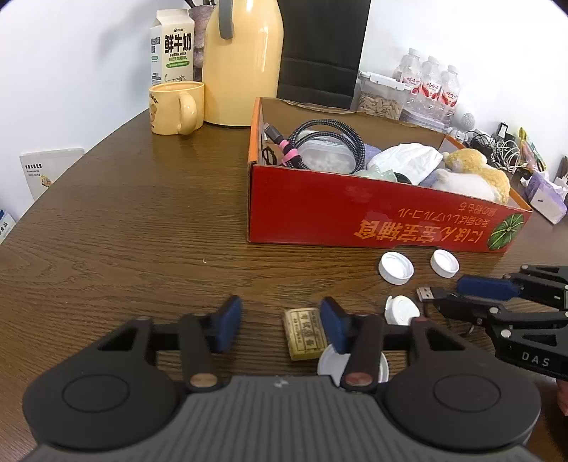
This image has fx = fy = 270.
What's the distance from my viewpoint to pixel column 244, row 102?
~402 millimetres
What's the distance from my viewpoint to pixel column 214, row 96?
~395 millimetres
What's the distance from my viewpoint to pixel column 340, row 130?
~288 millimetres
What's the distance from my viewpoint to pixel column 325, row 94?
~514 millimetres
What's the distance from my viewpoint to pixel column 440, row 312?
~180 millimetres
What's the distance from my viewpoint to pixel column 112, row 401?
~43 millimetres
